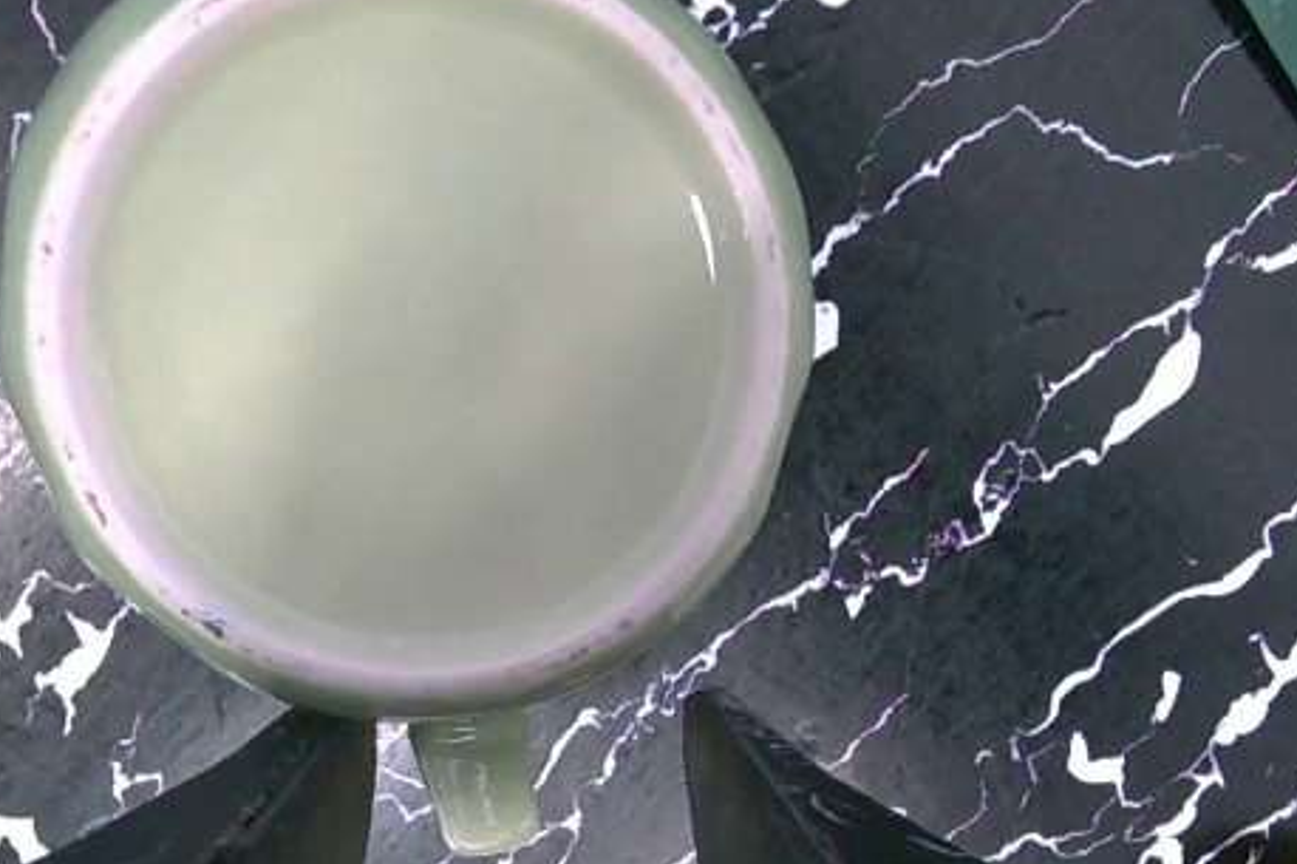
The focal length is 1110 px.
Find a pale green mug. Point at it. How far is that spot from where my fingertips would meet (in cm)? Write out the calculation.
Where the fingertips would meet: at (533, 711), depth ≈ 14.9 cm
Pale green mug: at (409, 304), depth ≈ 9.6 cm
Forward = object depth - fingertip depth = 9.6 - 14.9 = -5.3 cm
Right of the fingertips ≈ -1.0 cm
Down from the fingertips ≈ -4.2 cm
Distance = √(forward² + right² + down²) = √((-5.3)² + (-1.0)² + (-4.2)²) = 6.8 cm
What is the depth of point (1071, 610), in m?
0.218
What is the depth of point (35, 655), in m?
0.193
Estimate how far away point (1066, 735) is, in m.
0.225
